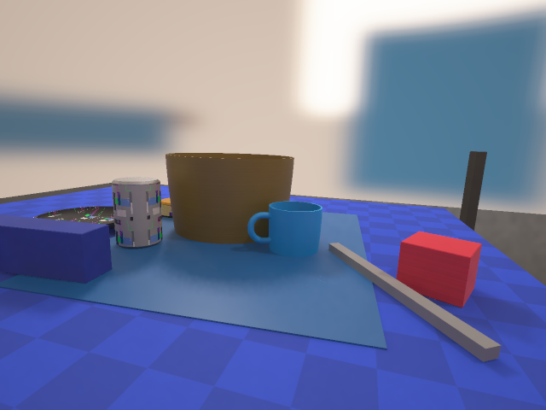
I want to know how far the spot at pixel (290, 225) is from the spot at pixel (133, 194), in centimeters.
25.0 centimeters
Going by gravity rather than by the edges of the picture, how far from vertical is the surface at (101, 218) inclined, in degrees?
88 degrees
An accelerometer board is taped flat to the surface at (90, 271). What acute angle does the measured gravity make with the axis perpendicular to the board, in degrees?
90 degrees
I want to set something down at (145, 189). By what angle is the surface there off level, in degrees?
90 degrees
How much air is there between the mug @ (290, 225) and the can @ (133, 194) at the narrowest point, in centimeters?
15.4 centimeters
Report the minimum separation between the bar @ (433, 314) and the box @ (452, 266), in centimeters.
0.6 centimeters
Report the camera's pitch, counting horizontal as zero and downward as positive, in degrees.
11 degrees
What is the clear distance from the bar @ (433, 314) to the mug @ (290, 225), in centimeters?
1.7 centimeters
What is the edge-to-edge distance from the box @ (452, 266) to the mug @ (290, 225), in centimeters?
13.7 centimeters
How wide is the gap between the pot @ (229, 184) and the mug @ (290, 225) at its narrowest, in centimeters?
0.9 centimeters
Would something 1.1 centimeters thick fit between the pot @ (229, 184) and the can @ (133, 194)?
Yes
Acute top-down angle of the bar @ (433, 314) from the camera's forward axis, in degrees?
17 degrees
